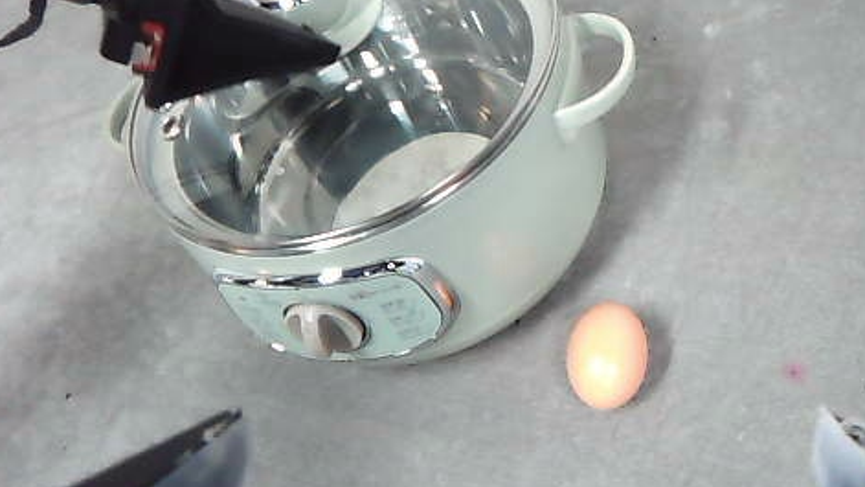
Q: In Hebrew reading order, which of the egg located at [606, 357] or the knob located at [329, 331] would be read last?
A: the knob
Q: Would the egg located at [606, 357] survive a crop that discards the right half of the image?
A: no
Q: After a horizontal flip of this photo, the knob would be on which side of the gripper: right or left?
A: right
